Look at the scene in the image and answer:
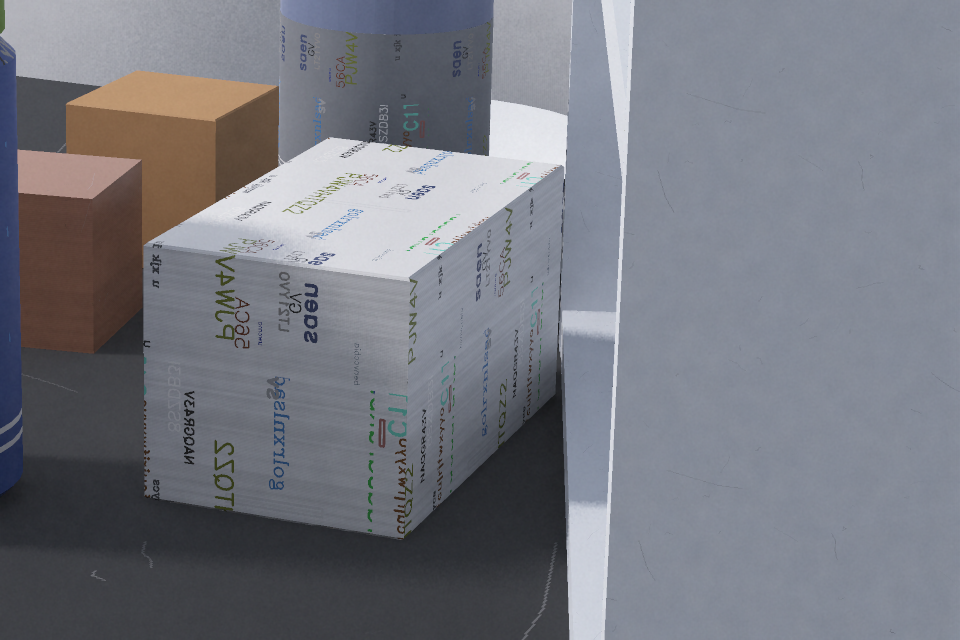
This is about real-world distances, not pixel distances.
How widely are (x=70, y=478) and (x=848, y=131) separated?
39.0 cm

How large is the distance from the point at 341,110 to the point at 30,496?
0.581 ft

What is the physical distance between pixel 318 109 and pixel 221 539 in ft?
0.62

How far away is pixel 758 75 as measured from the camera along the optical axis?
45.6 centimetres

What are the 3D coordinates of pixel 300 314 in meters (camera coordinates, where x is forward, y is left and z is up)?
(0.757, 0.046, 0.001)

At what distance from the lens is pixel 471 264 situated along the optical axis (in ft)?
2.59

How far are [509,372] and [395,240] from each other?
0.07 metres

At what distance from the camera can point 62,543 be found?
0.76 m

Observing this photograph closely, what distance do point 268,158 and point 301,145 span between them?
0.336 ft

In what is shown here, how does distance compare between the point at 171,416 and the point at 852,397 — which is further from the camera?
the point at 171,416

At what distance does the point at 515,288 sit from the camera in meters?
0.83

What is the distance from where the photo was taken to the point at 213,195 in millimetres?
974

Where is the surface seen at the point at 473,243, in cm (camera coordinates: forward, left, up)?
(78.8, 0.2, 2.1)

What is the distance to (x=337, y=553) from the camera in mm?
756

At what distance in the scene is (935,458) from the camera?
0.47m

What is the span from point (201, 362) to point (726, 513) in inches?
12.39

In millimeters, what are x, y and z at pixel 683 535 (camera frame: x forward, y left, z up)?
(479, -33, -35)

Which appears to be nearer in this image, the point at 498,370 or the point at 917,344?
the point at 917,344

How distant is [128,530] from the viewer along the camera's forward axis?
30.20 inches

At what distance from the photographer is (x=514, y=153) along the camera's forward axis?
1.13 metres
